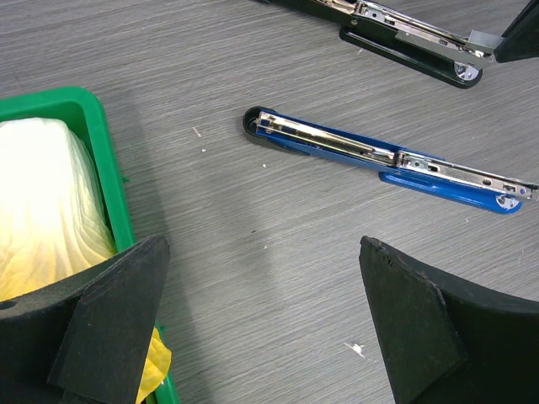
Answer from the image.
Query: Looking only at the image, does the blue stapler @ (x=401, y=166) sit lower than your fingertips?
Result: No.
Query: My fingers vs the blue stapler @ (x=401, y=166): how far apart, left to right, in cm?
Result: Right 12.0 centimetres.
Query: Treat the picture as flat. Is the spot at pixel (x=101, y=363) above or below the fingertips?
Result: Below.
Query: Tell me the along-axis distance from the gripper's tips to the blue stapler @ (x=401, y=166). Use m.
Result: 0.129 metres.
